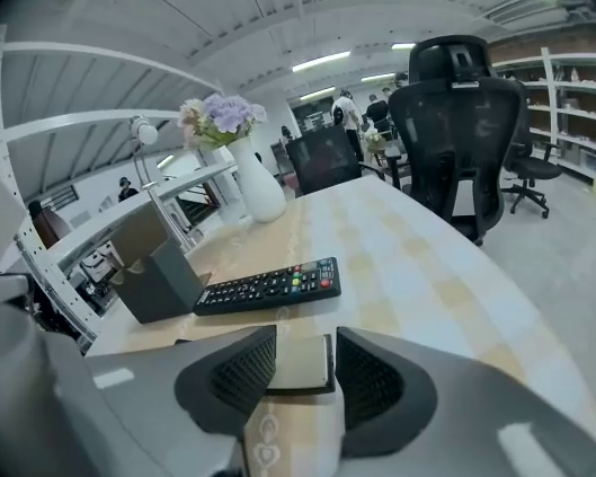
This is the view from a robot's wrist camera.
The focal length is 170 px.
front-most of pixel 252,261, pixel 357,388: Pixel 357,388.
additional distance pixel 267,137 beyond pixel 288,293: 454.9 centimeters.
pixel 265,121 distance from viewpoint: 31.9 centimeters.
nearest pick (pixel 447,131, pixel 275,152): Pixel 447,131.
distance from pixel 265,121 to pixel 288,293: 34.5 centimeters.
